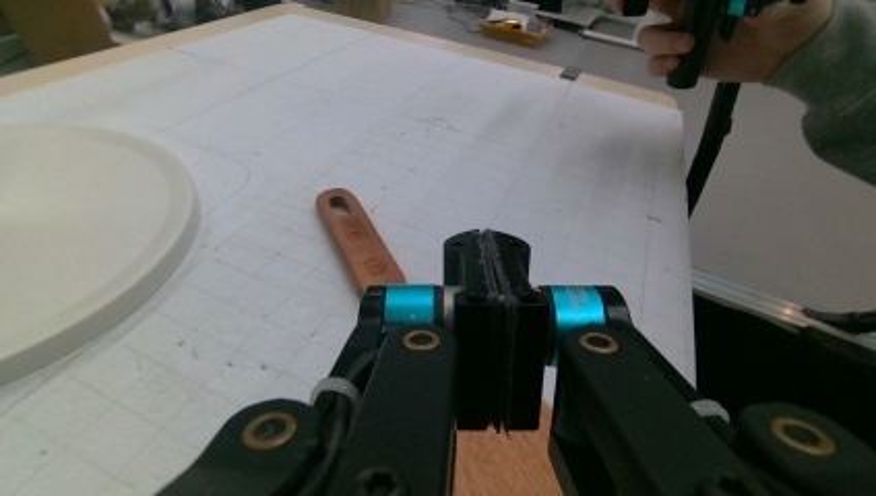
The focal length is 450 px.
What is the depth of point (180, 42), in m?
0.47
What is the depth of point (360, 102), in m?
0.40
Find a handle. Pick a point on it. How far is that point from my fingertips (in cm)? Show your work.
Where the fingertips would meet: at (476, 277), depth ≈ 11.4 cm
Handle: at (352, 234), depth ≈ 24.9 cm
Ahead = object depth - fingertip depth = 24.9 - 11.4 = 13.5 cm
Right of the fingertips ≈ -5.7 cm
Down from the fingertips ≈ -1.5 cm
Total distance = √(ahead² + right² + down²) = √(13.5² + (-5.7)² + (-1.5)²) = 14.7 cm
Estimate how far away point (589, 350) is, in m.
0.07
